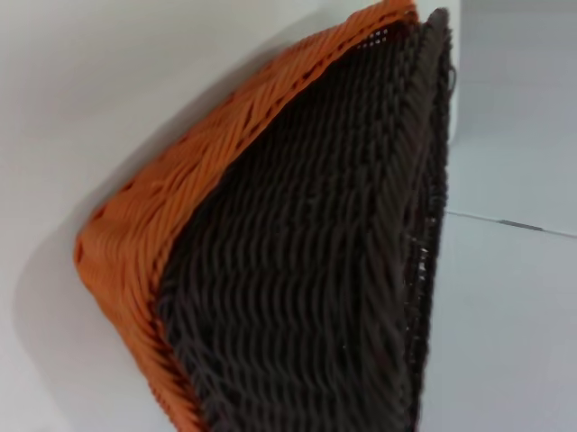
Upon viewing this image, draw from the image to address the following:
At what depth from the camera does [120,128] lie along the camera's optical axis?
0.30 metres

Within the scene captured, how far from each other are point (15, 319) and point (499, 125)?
0.71m

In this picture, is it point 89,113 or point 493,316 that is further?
point 493,316

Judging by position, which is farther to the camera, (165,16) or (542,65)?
(542,65)

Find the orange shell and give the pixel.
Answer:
(180, 189)

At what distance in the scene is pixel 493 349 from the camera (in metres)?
0.77

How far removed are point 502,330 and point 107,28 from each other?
675 mm

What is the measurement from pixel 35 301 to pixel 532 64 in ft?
2.30

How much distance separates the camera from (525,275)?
0.79 meters

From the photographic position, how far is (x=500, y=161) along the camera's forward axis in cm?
81.9

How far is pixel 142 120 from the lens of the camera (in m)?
0.31

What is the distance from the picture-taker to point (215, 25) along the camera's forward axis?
0.34 m

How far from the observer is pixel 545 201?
0.81 metres

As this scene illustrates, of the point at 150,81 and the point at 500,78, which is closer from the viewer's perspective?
the point at 150,81

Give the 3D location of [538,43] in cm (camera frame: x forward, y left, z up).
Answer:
(73.8, -32.6, 23.3)

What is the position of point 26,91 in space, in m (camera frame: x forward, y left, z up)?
(0.254, 0.124, 0.058)

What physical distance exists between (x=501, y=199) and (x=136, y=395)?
65.4cm

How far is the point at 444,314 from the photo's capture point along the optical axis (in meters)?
0.80
